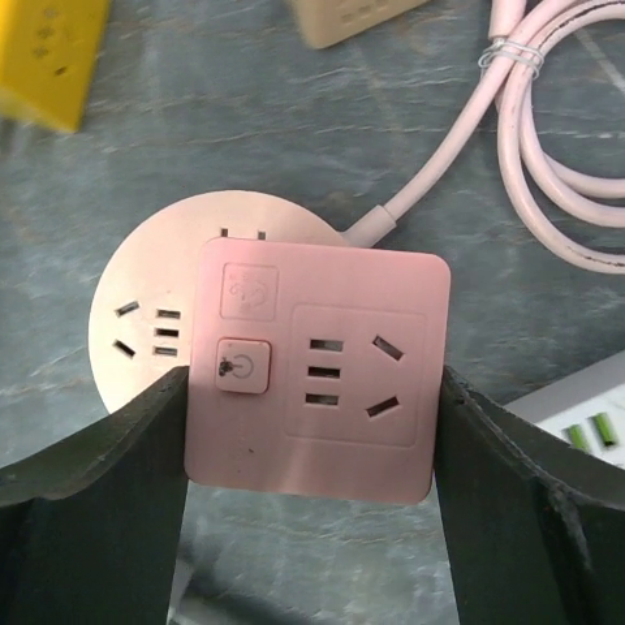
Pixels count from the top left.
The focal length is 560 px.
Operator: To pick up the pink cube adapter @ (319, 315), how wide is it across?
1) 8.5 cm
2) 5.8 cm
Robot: 2
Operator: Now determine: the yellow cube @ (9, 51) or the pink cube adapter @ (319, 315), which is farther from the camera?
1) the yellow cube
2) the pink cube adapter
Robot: 1
